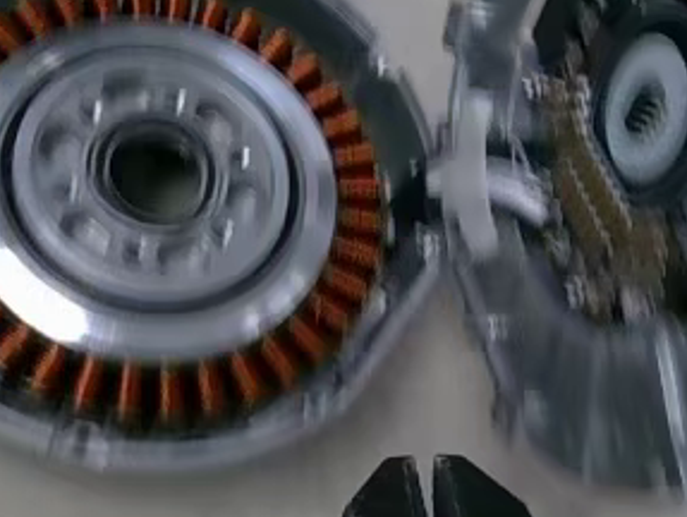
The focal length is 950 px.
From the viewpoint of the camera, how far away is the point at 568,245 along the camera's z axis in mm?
135

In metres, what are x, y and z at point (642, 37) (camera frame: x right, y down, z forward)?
(0.038, -0.028, 0.125)

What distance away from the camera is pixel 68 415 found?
13.3cm

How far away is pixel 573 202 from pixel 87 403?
74 mm

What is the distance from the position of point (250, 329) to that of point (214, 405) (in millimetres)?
12

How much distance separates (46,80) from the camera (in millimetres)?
148

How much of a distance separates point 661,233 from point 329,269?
5.0 cm

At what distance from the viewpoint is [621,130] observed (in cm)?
12.8

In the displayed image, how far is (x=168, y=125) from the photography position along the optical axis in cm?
15.1

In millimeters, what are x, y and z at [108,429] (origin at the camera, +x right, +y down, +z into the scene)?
(-34, 25, 134)

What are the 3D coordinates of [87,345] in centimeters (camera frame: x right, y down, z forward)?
(-3.6, 1.2, 13.2)

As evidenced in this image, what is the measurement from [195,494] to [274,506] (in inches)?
0.50

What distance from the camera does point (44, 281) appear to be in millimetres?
134

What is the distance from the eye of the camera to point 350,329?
5.73 inches

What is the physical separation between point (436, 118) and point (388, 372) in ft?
0.190

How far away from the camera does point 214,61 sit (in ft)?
0.522

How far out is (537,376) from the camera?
0.451 feet
